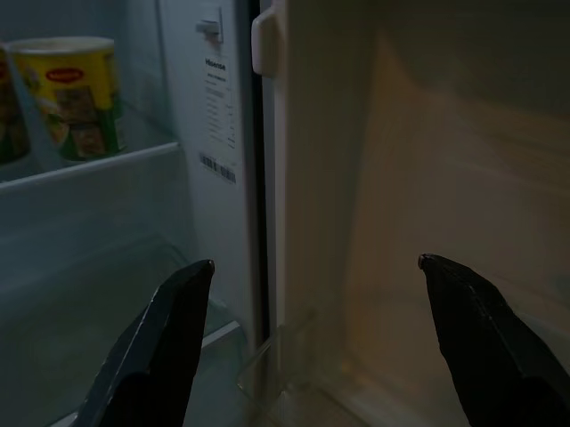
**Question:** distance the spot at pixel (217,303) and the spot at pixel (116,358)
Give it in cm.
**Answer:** It's about 44.0 cm.

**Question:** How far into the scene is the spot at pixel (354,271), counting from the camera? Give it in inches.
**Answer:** Maybe 11.2 in.

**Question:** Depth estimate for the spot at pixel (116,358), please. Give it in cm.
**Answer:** About 6.7 cm.

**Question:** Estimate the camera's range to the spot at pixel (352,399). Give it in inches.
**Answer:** It's about 12.8 in away.

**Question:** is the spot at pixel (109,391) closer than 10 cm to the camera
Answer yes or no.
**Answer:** Yes

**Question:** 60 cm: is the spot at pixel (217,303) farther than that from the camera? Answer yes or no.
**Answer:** No

